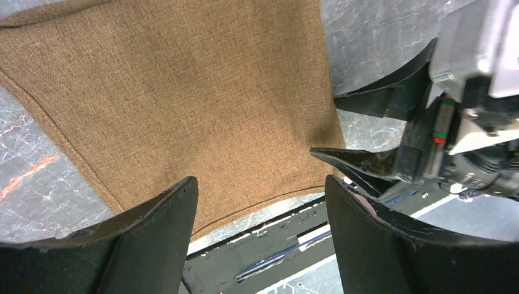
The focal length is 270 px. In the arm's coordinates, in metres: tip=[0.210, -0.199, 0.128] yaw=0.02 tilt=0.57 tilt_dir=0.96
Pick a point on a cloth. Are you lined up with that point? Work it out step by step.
Cloth: pixel (174, 89)
Spot straight below the gripper: (216, 118)
Offset right in the picture ≈ -0.034 m
Offset up in the picture ≈ 0.032 m
Picture right, in the arm's axes = (cos(yaw), sin(yaw)) = (cos(0.02), sin(0.02)) = (1.000, 0.020)
Picture up, in the arm's axes = (-sin(yaw), cos(yaw)) = (-0.020, 1.000)
Move = offset right × picture right + offset up × picture up = -0.034 × (1.000, 0.020) + 0.032 × (-0.020, 1.000) = (-0.035, 0.031) m
New position = tip + move = (0.210, -0.199) + (-0.035, 0.031) = (0.175, -0.168) m
Distance to move = √((-0.035)² + 0.031²) = 0.047 m
Lined up (within 0.02 m)? 0.047 ≥ 0.02, so no
